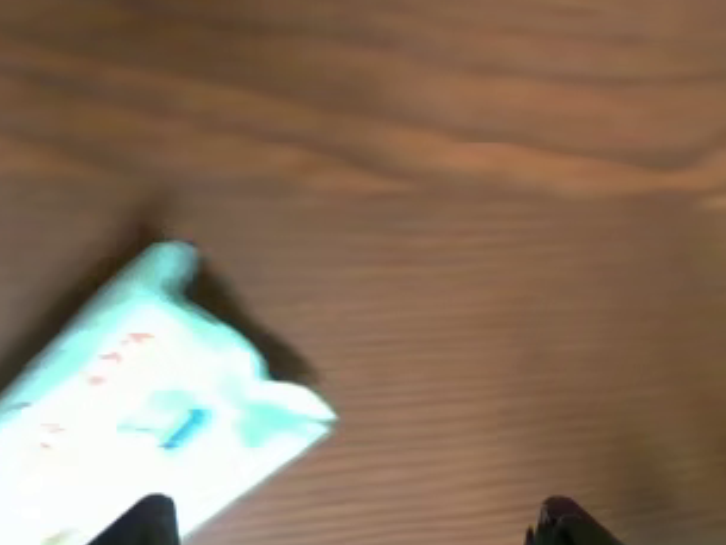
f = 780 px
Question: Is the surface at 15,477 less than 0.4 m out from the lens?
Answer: Yes.

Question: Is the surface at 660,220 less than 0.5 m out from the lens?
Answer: Yes.

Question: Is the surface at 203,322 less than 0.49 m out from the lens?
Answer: Yes.

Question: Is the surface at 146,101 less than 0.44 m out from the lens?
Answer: Yes.

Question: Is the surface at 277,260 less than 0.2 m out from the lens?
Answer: No.

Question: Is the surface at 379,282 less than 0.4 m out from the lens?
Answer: Yes.

